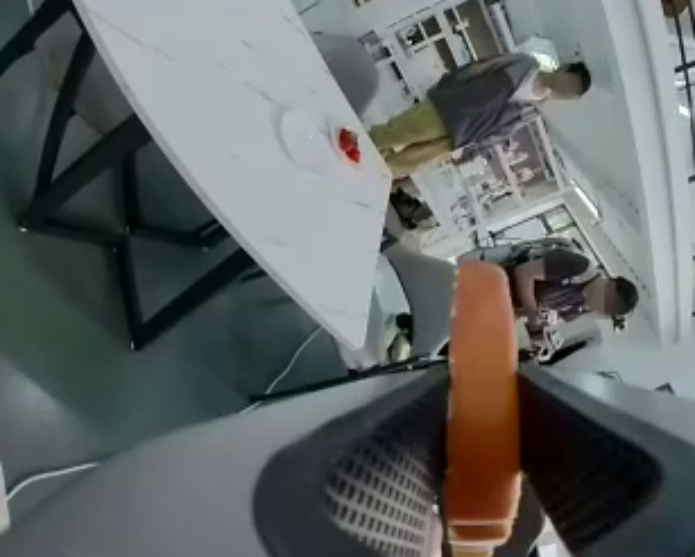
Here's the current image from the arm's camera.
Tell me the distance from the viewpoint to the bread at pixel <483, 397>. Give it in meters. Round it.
0.1 m
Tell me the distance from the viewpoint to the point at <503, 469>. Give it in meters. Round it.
0.1 m
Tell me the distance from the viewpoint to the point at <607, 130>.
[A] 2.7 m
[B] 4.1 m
A
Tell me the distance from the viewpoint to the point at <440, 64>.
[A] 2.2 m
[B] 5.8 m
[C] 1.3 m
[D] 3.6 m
A
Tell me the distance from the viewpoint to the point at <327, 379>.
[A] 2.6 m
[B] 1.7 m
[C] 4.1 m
B
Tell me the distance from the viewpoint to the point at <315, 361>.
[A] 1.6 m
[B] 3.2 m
A
